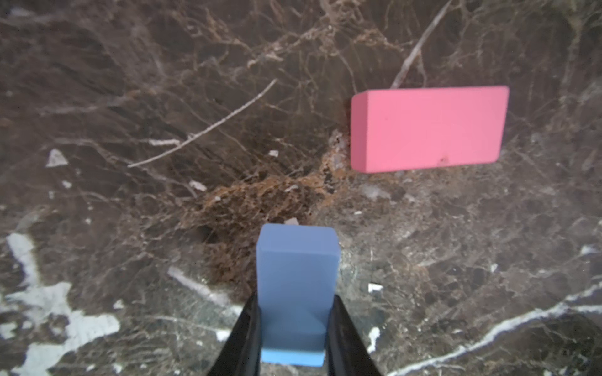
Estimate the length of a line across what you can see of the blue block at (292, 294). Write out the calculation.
Actual size ≈ 2.9 cm
Opposite edges: (257, 292), (333, 298)
Apparent size = √((333 - 257)² + (298 - 292)²) = 76 px
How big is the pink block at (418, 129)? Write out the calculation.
Actual size ≈ 6.3 cm
Opposite edges: (351, 132), (503, 127)
Apparent size = √((503 - 351)² + (132 - 127)²) = 152 px
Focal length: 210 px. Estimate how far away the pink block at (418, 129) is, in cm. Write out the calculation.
Depth = focal length · actual size / apparent size = 210 · 6.3 / 152 = 8.7 cm
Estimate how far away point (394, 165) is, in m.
0.08
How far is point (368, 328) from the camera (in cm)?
11.8
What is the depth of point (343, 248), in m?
0.10
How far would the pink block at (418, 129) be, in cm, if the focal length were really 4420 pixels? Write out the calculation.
Depth = focal length · actual size / apparent size = 4420 · 6.3 / 152 = 183.2 cm
